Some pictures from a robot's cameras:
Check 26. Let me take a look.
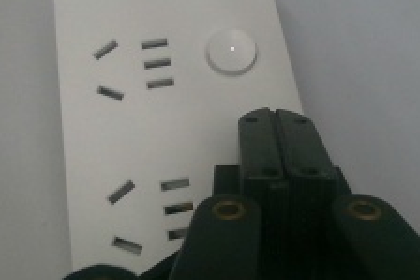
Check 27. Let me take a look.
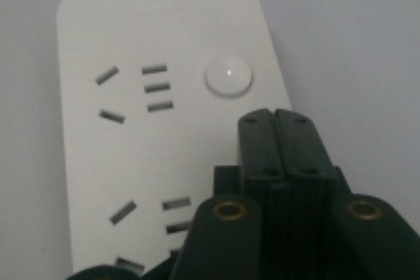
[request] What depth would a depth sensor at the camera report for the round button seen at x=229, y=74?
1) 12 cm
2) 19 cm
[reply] 1)
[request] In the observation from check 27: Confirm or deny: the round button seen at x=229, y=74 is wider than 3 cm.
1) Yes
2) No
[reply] 2)
